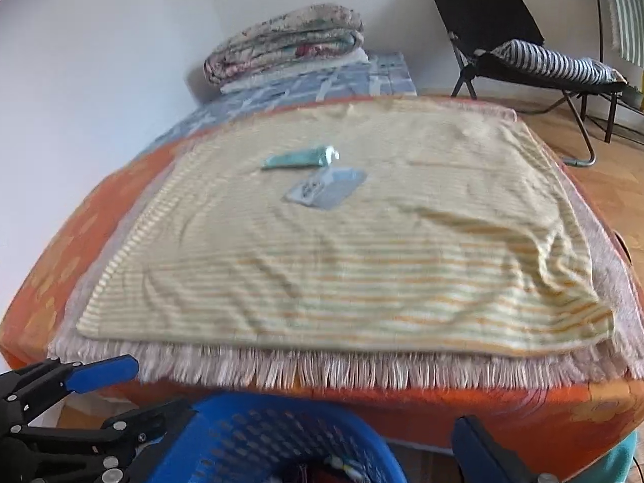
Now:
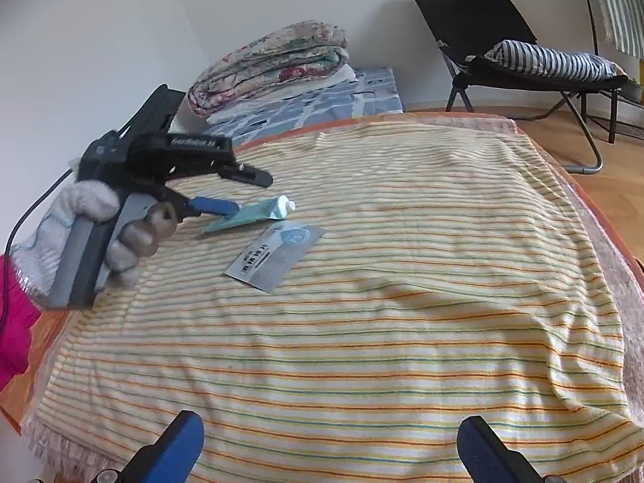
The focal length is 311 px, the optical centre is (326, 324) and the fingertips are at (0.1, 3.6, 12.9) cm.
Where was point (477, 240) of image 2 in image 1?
[484, 189]
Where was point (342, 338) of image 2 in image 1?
[393, 238]
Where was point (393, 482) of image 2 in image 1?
[442, 324]
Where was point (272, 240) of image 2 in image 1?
[325, 177]
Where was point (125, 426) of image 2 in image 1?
[196, 312]
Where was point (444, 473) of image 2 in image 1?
[476, 318]
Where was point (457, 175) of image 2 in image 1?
[468, 146]
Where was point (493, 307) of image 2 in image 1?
[498, 226]
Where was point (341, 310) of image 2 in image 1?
[389, 222]
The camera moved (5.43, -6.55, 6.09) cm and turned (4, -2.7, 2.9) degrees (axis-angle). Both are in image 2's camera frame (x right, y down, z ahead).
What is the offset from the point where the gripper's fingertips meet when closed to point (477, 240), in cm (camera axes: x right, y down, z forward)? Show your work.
Match in image 1: (484, 189)
Lens distortion: too large to triangulate
Depth by eye ~ 21.3 cm
Right of the camera ~ 11.6 cm
Down from the camera ~ -6.5 cm
From the fingertips = (right, down, depth) - fingertips = (11.6, -6.5, 21.3) - (0.1, 3.6, 12.9) = (11.5, -10.1, 8.4) cm
Is that point where the fingertips would close? no
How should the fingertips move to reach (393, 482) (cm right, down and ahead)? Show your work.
Match in image 1: (442, 324)
Lens distortion: too large to triangulate
Depth by eye ~ 13.2 cm
Right of the camera ~ 3.2 cm
Down from the camera ~ 7.5 cm
From the fingertips = (right, down, depth) - fingertips = (3.2, 7.5, 13.2) - (0.1, 3.6, 12.9) = (3.1, 3.9, 0.3) cm
Is that point where the fingertips would close? no
